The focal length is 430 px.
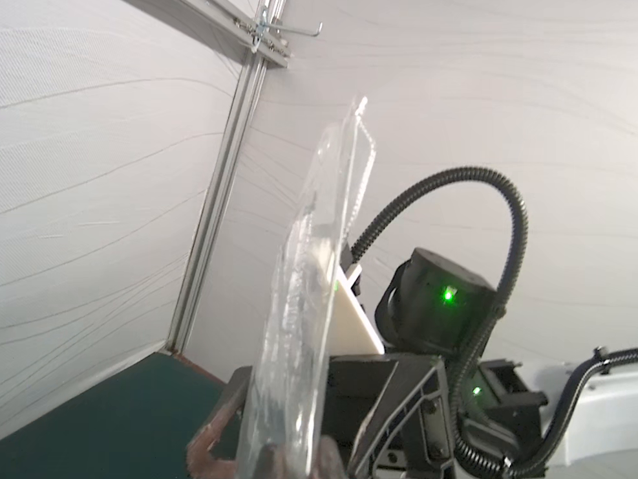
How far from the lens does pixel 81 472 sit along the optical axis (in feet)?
1.726

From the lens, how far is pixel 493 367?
1.068 ft

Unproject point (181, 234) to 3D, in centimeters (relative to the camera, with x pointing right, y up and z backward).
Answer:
(-25.9, 0.9, -79.2)

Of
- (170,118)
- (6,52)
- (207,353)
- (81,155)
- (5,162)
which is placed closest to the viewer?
(6,52)

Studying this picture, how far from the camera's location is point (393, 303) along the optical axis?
0.277 m

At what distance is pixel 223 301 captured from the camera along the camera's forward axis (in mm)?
864

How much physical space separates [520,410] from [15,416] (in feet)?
1.924

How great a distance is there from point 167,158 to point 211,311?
324 millimetres

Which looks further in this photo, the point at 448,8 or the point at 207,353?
the point at 207,353

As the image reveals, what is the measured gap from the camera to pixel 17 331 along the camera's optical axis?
0.501 meters

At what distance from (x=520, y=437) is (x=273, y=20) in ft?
2.389

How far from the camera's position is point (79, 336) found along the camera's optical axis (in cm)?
61.0

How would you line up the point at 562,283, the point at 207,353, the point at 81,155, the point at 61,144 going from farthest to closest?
the point at 207,353 → the point at 562,283 → the point at 81,155 → the point at 61,144

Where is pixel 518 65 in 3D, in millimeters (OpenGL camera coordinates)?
(304, 251, -689)

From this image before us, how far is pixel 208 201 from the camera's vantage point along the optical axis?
33.12 inches

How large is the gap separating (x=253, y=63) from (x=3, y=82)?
484mm

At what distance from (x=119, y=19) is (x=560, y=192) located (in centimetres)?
65.3

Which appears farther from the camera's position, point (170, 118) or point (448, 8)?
point (448, 8)

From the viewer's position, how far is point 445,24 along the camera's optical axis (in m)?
0.718

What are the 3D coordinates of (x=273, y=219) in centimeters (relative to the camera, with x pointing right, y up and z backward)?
(-9.3, 3.6, -82.9)

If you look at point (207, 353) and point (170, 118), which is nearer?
point (170, 118)

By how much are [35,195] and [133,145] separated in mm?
158

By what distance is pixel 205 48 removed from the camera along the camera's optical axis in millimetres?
680
